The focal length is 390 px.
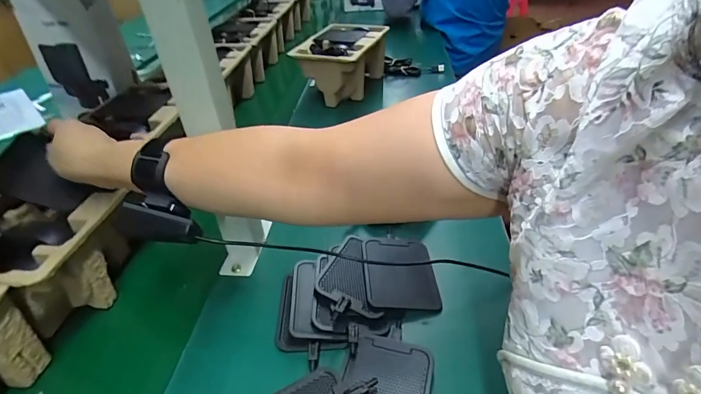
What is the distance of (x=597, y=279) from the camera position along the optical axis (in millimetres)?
193

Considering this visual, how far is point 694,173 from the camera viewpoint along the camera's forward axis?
0.161 meters

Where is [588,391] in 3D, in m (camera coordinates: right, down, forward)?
(0.120, 0.098, 0.197)

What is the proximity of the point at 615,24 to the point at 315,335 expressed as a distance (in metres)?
0.329

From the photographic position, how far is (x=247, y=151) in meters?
0.329

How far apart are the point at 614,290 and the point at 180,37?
1.157ft

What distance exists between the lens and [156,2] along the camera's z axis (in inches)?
12.32

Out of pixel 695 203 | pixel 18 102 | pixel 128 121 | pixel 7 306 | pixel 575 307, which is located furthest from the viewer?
pixel 18 102

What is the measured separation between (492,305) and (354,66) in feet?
1.674

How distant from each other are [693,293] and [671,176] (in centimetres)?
5.0

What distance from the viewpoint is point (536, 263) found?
202mm

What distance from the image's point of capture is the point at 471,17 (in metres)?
1.191

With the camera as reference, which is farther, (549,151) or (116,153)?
(116,153)

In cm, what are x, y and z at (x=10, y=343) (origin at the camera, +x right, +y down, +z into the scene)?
(-30.2, 13.0, 34.8)

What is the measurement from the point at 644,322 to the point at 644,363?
20 millimetres

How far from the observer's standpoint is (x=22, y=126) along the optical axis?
33.05 inches

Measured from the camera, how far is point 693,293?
0.533 ft

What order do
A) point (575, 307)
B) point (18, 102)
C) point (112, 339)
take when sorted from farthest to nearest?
point (18, 102) → point (112, 339) → point (575, 307)

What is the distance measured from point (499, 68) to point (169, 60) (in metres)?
0.275

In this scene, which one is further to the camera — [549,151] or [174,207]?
[174,207]

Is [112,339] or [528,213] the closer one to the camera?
[528,213]

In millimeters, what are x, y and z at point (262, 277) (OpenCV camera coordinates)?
(-105, 96, 465)

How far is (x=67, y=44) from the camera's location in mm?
676
